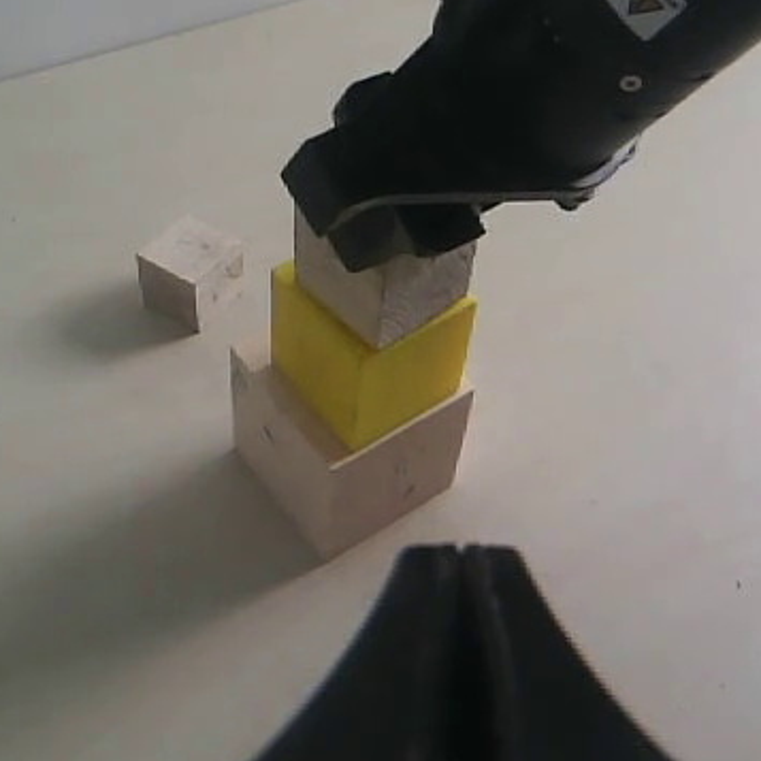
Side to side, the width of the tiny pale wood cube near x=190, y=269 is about five centimetres.
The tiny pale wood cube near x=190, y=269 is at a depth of fifty-five centimetres.
